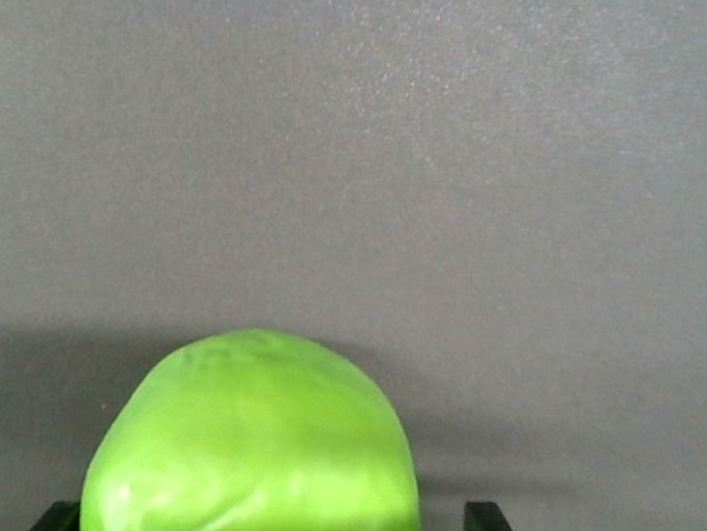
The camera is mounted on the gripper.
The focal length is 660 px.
the apple @ column 251, row 503 depth from viewpoint	114 millimetres
pixel column 210, row 333 depth estimate	183 millimetres
pixel column 408, row 247 distance from lens	187 millimetres
pixel column 435, row 315 distance from lens	189 millimetres
